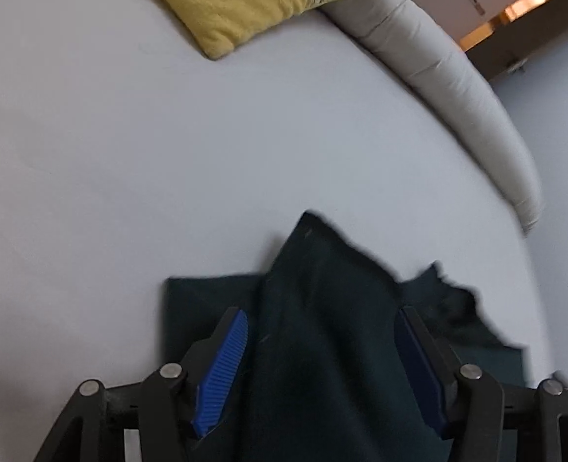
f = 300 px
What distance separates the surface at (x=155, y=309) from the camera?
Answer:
It's about 0.129 m away.
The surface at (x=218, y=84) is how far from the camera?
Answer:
About 0.215 m from the camera.
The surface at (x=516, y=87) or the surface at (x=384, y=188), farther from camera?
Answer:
the surface at (x=516, y=87)
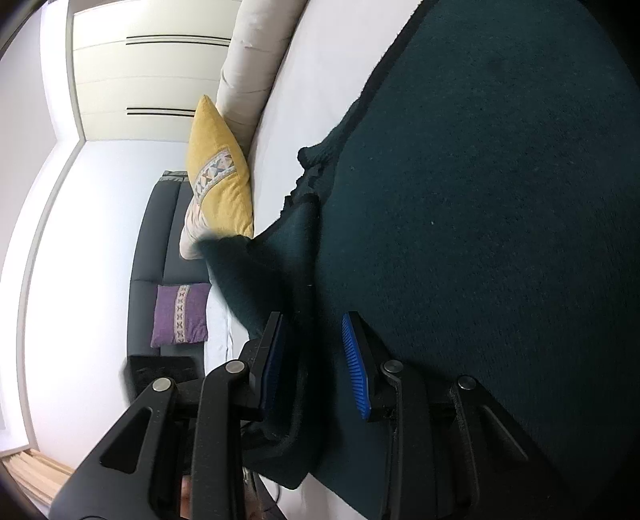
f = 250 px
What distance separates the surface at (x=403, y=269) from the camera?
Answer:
It's about 0.098 m away.
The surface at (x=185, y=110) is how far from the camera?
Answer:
About 1.765 m from the camera.
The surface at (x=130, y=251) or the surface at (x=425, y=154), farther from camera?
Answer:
the surface at (x=130, y=251)
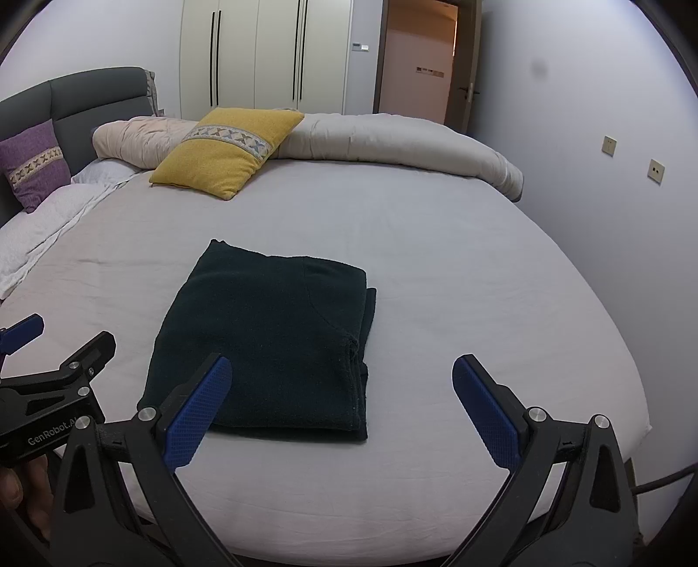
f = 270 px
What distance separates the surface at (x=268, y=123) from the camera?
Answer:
It's about 0.658 m away.
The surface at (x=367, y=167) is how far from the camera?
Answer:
About 0.792 m from the camera.
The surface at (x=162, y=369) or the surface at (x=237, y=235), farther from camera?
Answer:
the surface at (x=237, y=235)
